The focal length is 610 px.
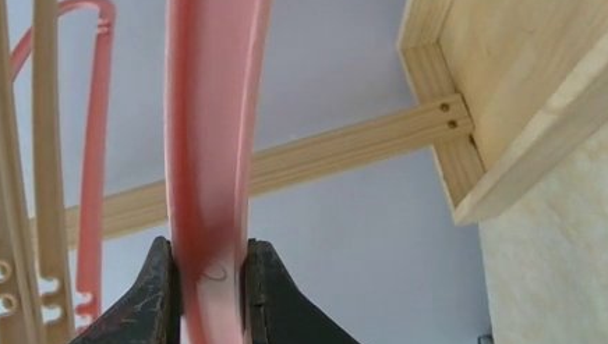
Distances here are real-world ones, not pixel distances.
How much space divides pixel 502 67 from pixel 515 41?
0.042 meters

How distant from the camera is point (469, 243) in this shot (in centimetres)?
83.8

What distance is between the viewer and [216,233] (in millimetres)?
129

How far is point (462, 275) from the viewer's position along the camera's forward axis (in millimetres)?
848

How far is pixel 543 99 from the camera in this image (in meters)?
0.522

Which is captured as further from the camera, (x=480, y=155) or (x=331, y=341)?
(x=480, y=155)

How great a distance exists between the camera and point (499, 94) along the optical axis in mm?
606

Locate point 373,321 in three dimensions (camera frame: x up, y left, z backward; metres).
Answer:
(-0.205, -0.093, -0.845)

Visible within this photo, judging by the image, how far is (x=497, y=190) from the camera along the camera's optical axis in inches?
22.37

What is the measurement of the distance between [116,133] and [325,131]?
26.0 cm

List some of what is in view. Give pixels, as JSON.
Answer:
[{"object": "pink bar", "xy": [216, 105]}]

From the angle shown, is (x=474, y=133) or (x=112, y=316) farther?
(x=474, y=133)

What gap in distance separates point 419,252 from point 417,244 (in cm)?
1.2

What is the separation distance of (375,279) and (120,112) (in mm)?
403

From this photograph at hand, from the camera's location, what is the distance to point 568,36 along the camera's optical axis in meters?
0.462

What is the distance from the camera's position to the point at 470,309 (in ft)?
2.830

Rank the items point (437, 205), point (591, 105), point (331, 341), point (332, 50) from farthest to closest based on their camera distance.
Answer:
point (437, 205) → point (332, 50) → point (591, 105) → point (331, 341)

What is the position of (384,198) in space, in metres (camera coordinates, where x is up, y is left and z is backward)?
(-0.035, -0.103, -0.806)
